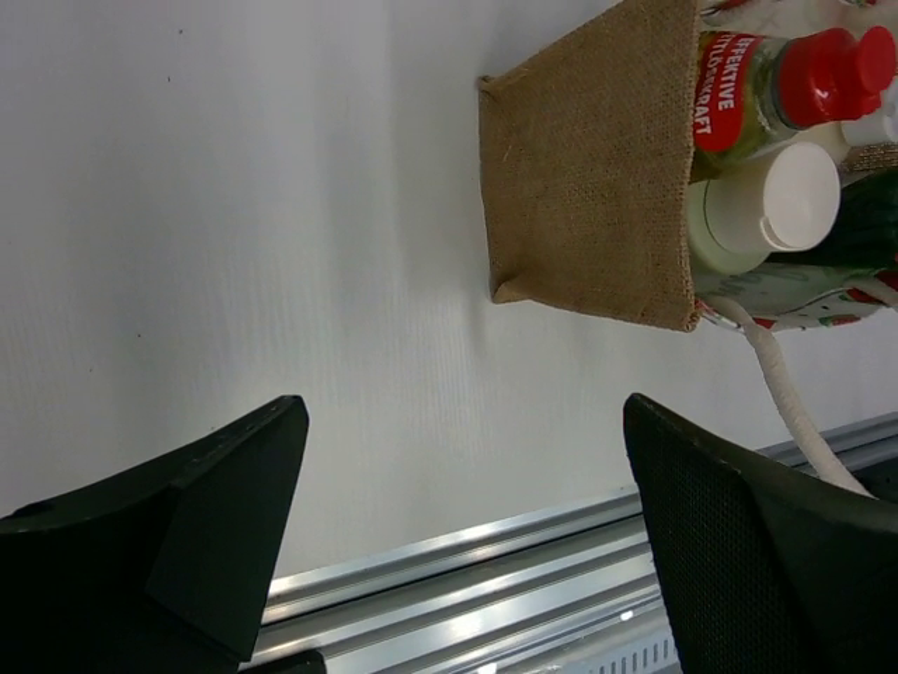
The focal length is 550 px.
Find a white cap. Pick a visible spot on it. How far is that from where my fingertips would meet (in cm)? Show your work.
Where the fingertips would meet: at (459, 408), depth ≈ 14.9 cm
White cap: at (775, 204), depth ≈ 23.4 cm
Forward = object depth - fingertip depth = 23.4 - 14.9 = 8.5 cm
Right of the fingertips ≈ 13.7 cm
Down from the fingertips ≈ -7.7 cm
Total distance = √(forward² + right² + down²) = √(8.5² + 13.7² + (-7.7)²) = 17.9 cm
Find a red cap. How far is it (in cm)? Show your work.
Position in the image: (834, 77)
Opposite edges: (830, 30), (844, 120)
Span in the image = √((844 - 830)² + (120 - 30)²) = 91 px
Real span ≈ 2.9 cm
Distance = focal length × real span / span in the image = 550 × 2.9 / 91 = 17.5 cm
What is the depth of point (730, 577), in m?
0.088
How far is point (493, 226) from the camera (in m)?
0.344
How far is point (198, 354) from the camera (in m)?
0.290
